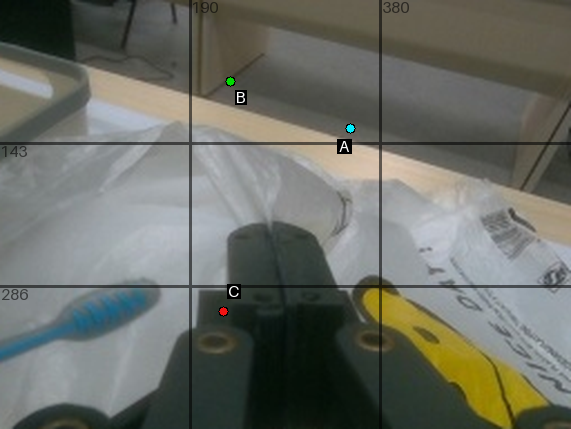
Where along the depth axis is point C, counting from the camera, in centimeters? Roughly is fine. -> The depth is 8 cm.
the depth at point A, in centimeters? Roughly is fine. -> About 195 cm from the camera.
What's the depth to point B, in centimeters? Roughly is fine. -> Depth: 211 cm.
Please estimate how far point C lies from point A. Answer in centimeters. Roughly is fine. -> It's about 191 cm.
